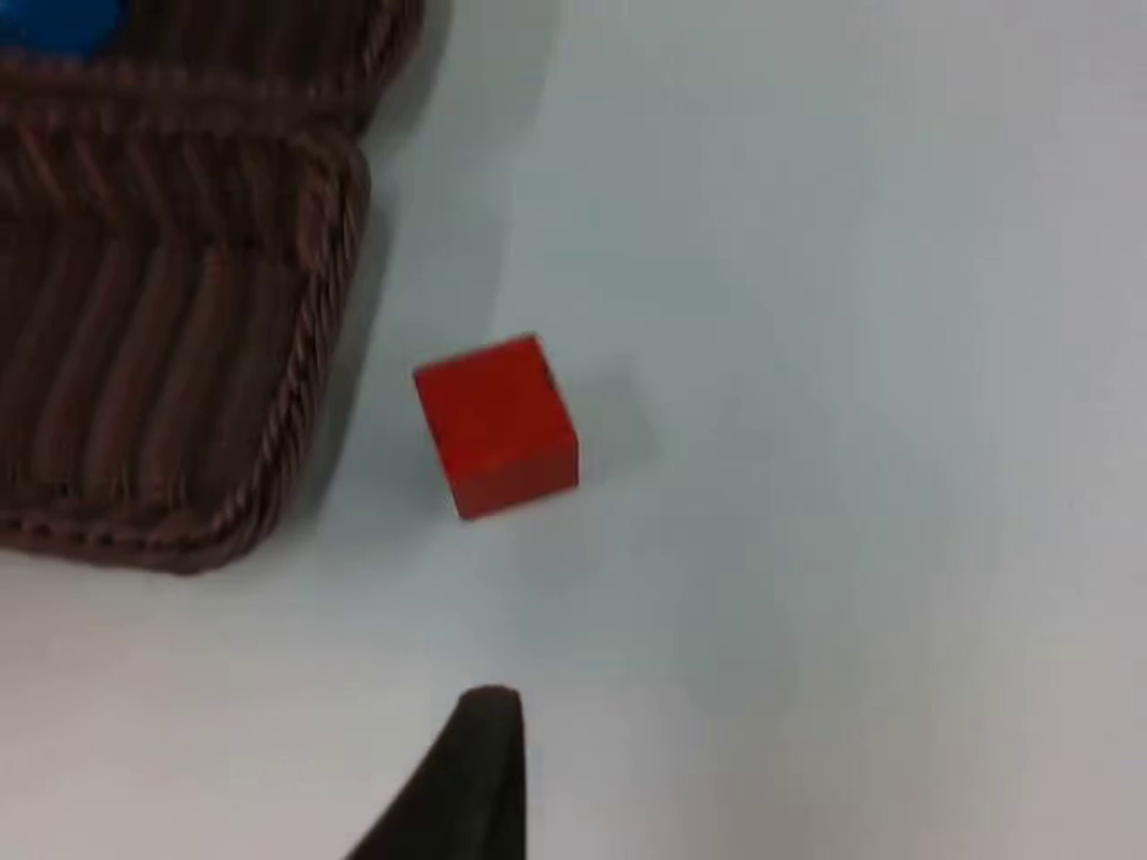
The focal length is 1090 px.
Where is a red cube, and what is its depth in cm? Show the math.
Pixel: (499, 421)
Opposite edges: (476, 351), (526, 500)
Size in the image = sqrt((526 - 476)^2 + (500 - 351)^2) = 157 px
Actual size ≈ 6.1 cm
Depth = focal length * actual size / size in the image = 1090 * 6.1 / 157 = 42.4 cm
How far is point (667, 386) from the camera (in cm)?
45.5
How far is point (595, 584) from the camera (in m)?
0.42
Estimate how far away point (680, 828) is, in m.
0.38
